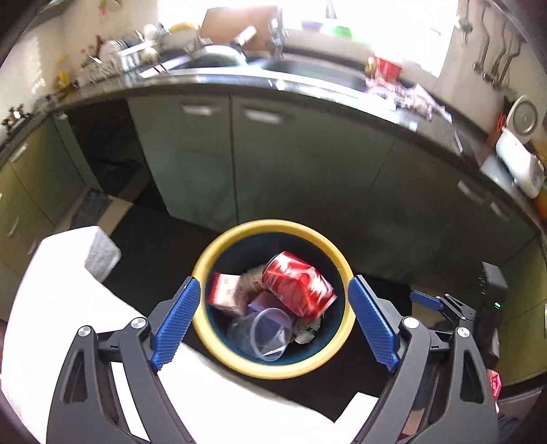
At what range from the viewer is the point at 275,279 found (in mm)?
307

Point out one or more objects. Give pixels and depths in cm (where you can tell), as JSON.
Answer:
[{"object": "sink", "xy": [308, 68], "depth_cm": 62.8}, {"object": "red can", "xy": [297, 287], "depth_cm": 28.4}, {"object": "clear plastic cup", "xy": [263, 333]}, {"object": "white table", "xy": [68, 324]}, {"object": "small pink-white carton", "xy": [224, 292], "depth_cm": 29.0}]

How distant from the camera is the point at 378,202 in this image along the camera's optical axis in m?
0.560

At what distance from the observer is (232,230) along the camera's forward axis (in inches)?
12.52

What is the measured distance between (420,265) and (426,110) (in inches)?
24.99

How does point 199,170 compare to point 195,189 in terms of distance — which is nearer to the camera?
point 199,170

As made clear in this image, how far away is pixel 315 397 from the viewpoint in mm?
636

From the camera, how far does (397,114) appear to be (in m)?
0.388

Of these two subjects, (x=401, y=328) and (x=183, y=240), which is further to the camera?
(x=183, y=240)

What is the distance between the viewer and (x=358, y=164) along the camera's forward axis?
1.599 feet

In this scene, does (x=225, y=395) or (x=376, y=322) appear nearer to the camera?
(x=376, y=322)

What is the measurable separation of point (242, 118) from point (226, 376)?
52.9cm

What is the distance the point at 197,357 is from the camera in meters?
0.195

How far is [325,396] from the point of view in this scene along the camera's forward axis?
2.088ft

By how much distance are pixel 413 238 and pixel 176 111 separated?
34.54 inches

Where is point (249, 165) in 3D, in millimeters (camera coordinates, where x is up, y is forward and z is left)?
(176, 606, 65)

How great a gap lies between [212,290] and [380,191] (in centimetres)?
49.7

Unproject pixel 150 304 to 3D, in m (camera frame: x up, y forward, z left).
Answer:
(-0.370, 0.807, 0.560)
